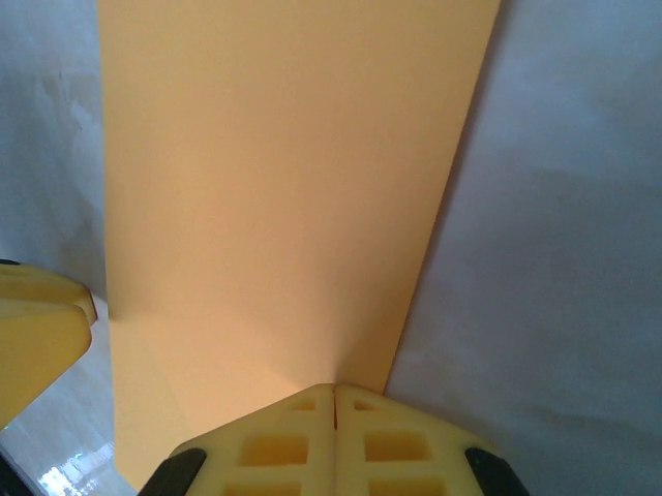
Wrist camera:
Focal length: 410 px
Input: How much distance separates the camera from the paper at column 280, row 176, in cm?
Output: 8.4cm.
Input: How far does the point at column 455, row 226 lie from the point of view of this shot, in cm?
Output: 6.7cm.
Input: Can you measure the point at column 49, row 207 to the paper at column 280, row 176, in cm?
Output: 11.5cm.
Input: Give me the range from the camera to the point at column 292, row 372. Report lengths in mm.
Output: 100mm.
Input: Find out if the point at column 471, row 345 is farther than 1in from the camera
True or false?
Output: True.
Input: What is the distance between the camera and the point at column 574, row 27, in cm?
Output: 5.1cm.
